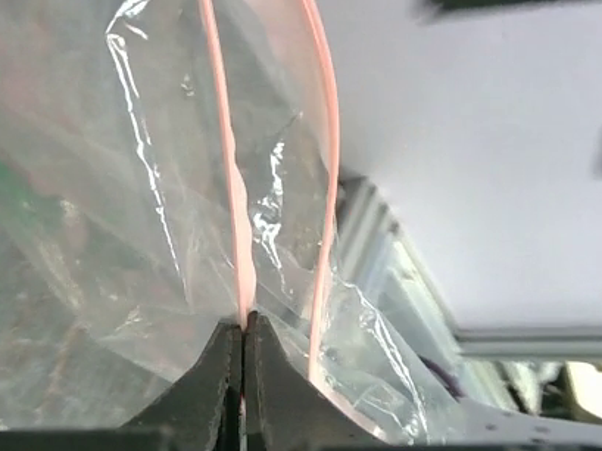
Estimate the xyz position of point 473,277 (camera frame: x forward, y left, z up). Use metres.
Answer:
(0.727, -0.211, -0.065)

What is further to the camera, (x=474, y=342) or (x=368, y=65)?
(x=474, y=342)

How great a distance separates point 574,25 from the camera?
1.567 ft

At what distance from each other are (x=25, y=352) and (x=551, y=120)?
474mm

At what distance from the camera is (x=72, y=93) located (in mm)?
352

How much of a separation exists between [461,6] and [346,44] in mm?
388

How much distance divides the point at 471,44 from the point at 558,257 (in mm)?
273

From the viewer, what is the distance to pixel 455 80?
21.41 inches

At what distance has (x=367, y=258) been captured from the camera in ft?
2.096

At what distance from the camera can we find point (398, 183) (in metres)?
0.658

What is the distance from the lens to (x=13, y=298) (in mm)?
324

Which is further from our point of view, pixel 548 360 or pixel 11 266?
pixel 548 360

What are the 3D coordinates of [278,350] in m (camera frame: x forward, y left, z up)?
(0.117, 0.005, -0.025)

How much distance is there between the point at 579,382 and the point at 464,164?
2.434 metres

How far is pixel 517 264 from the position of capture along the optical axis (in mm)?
685

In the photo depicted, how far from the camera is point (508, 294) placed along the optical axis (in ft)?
2.377

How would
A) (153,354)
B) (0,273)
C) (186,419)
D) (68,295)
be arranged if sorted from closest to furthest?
(186,419) < (0,273) < (68,295) < (153,354)

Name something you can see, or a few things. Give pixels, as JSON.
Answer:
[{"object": "zipper", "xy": [225, 126]}]
